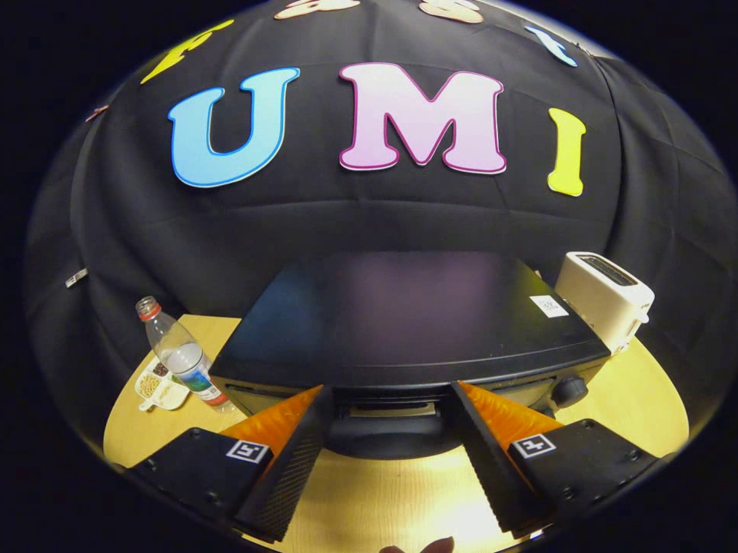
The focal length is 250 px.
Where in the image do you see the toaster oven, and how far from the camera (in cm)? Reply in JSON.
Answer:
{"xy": [401, 323], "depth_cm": 18.1}

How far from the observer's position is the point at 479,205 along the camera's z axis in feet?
1.578

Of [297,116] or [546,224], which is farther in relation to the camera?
[546,224]

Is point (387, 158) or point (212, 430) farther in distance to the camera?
point (387, 158)

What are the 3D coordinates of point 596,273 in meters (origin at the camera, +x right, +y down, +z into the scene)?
(0.403, -0.012, 0.315)

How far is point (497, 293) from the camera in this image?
0.210m

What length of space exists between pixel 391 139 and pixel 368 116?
0.070m

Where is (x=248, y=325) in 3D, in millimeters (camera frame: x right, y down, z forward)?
(-99, 44, 186)

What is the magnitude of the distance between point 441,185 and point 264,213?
1.171ft

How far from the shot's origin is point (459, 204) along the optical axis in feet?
1.572

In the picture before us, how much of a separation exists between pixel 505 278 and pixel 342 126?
40.6 cm

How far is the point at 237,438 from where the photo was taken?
6.7 cm

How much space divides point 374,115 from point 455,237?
336 mm

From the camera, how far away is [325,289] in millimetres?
236

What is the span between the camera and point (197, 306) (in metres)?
0.566

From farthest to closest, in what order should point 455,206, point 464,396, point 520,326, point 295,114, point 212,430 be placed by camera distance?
1. point 455,206
2. point 295,114
3. point 212,430
4. point 520,326
5. point 464,396

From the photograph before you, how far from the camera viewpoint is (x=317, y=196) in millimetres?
455

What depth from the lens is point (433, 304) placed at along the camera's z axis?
202 millimetres
